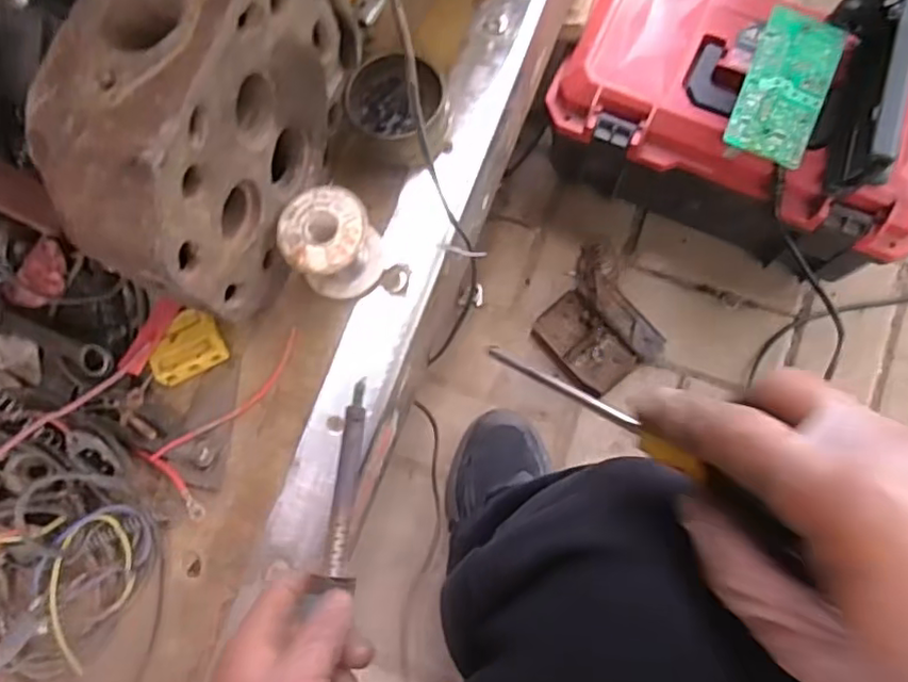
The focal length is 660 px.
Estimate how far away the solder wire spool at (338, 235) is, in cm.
41.9
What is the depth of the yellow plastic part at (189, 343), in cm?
43.0
